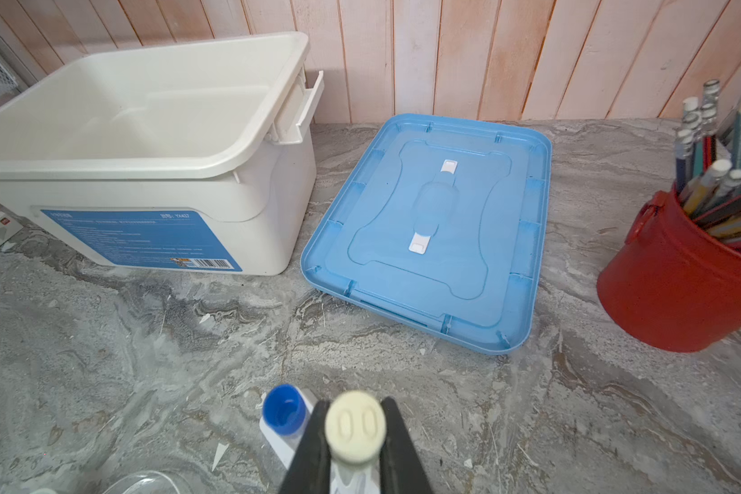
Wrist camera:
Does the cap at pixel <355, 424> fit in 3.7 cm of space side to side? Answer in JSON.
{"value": true}
